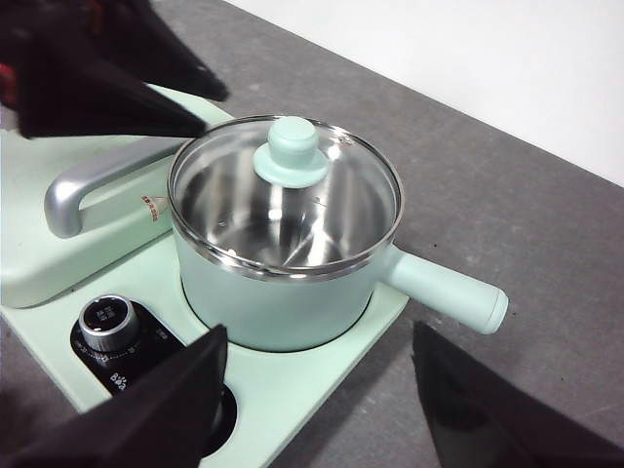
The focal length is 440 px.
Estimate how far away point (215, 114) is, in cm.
43.9
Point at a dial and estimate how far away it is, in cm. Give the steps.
Location: (109, 324)
Opposite edges: (98, 298), (119, 349)
Size in the image = √((119 − 98)² + (349 − 298)²) = 55 px
True size ≈ 3.7 cm
Distance = focal length × true size / size in the image = 440 × 3.7 / 55 = 29.6 cm
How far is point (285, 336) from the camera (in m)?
0.293
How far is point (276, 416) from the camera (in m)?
0.276
